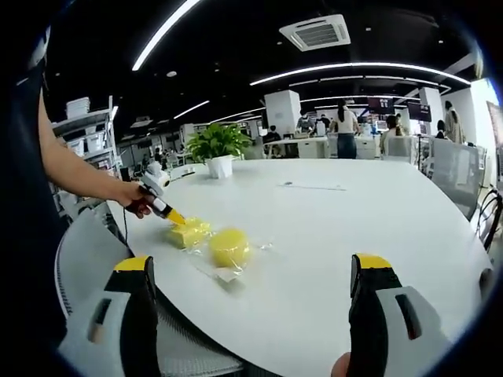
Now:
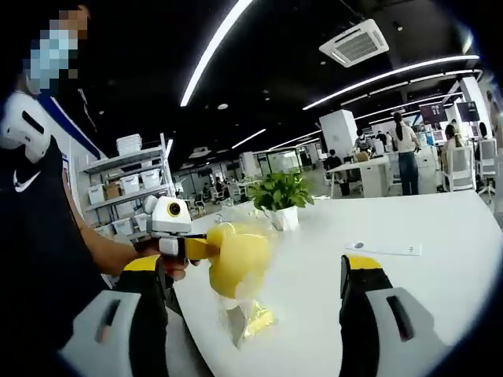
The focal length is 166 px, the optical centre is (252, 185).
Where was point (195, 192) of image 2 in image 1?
[134, 163]
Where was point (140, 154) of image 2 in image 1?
[87, 117]
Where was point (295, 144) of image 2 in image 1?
[237, 120]
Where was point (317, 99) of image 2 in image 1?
[265, 76]
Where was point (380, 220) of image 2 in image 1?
[311, 171]
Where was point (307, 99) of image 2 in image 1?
[256, 75]
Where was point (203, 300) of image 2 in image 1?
[146, 229]
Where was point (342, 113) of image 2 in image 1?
[288, 93]
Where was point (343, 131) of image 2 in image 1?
[286, 110]
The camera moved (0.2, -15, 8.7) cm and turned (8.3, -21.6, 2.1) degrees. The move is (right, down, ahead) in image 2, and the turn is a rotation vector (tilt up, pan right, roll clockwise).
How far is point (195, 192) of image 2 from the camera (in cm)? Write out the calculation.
In image 1: (134, 163)
Lens distortion: too large to triangulate
Depth by eye: about 548.8 cm
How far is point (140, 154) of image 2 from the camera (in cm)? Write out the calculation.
In image 1: (87, 117)
Lens distortion: too large to triangulate
Depth by eye: about 197.4 cm
